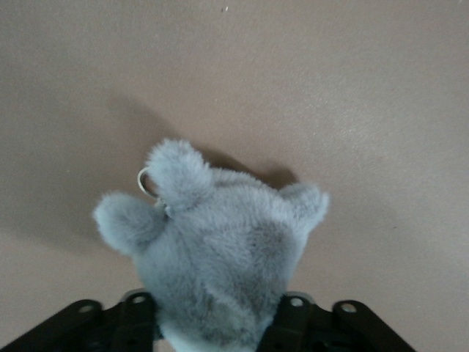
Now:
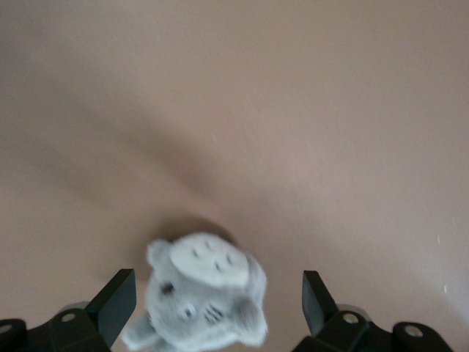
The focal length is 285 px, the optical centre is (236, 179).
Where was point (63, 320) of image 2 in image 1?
on the gripper
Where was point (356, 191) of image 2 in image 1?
out of view
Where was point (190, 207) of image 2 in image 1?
[198, 143]
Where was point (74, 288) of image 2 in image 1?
[39, 278]
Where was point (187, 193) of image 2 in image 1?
[190, 118]
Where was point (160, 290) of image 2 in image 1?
moved
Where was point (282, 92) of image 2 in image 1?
out of view
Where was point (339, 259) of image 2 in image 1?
[447, 220]
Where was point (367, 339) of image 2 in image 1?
on the gripper
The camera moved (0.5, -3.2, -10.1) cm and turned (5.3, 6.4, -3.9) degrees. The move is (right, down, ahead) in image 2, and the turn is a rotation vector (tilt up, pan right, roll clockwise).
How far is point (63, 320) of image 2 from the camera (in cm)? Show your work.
Same point in image 1: it moves with the camera, so can't triangulate
Estimated depth ≈ 10.4 cm
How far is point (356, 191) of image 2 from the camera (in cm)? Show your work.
Same point in image 1: out of view, so can't triangulate
Estimated depth ≈ 26.7 cm
